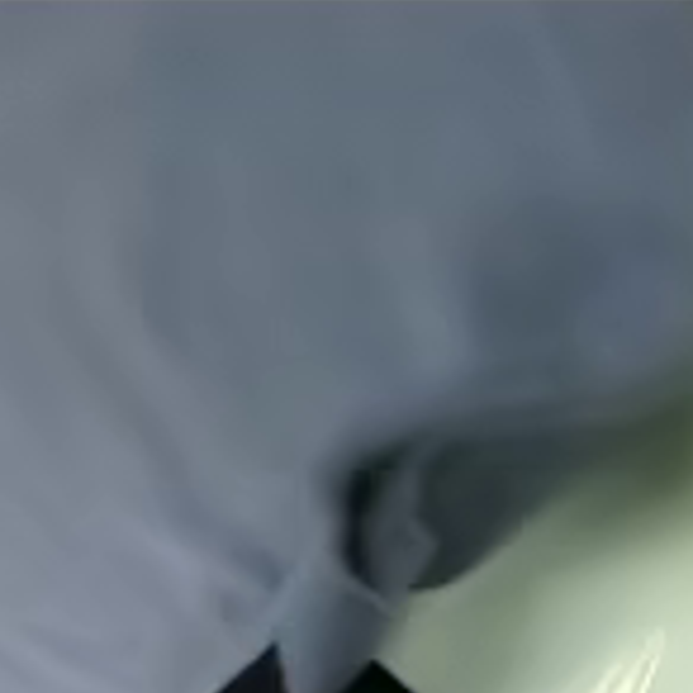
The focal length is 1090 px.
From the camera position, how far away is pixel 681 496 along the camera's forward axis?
0.574ft

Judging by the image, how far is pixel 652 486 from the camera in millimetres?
178

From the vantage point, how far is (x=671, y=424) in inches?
6.79

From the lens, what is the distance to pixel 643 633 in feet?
0.615
